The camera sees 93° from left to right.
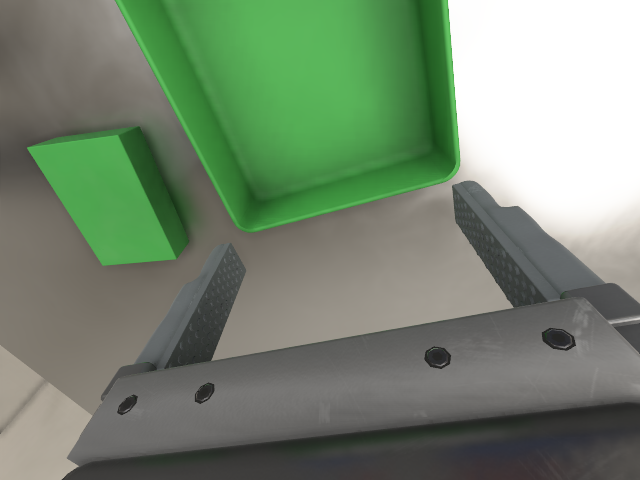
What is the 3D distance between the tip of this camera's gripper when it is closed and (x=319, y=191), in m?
0.05

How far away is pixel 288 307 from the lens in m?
0.28

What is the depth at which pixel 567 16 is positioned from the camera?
0.519 feet

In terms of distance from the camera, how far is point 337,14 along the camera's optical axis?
0.523 feet

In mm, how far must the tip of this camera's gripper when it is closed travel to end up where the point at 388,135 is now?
79

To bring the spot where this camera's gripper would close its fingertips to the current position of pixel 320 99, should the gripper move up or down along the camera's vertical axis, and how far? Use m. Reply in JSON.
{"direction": "up", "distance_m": 0.079}

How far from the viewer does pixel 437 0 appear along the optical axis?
0.12 m

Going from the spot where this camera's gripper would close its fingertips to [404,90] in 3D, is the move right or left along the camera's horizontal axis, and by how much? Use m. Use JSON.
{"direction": "right", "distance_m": 0.040}

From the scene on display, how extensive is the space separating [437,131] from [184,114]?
5.40 inches

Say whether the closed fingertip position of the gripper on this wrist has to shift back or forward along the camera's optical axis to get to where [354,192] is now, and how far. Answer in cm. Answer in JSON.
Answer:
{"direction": "forward", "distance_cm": 2.7}

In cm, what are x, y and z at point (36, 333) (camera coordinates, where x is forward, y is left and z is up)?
(31.6, 29.3, -9.7)

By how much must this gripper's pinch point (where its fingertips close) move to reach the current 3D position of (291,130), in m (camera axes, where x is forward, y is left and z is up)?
(0.038, 0.027, 0.065)

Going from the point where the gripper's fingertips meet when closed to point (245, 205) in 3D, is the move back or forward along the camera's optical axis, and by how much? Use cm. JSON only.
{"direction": "forward", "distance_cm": 4.4}

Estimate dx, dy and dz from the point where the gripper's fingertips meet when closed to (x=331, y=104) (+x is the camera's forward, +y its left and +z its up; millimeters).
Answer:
(29, 3, 77)

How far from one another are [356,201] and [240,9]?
117 millimetres

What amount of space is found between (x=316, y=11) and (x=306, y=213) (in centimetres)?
10.5

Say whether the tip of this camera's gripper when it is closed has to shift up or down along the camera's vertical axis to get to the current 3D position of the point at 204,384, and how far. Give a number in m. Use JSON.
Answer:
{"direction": "down", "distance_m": 0.037}

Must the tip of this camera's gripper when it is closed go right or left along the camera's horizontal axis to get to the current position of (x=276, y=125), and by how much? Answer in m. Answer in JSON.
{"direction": "left", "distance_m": 0.037}

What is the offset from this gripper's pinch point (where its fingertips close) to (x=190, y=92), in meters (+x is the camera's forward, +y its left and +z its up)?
(0.010, 0.079, 0.075)

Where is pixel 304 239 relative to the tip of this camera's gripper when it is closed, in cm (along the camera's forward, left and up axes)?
(8.5, 2.2, -0.4)
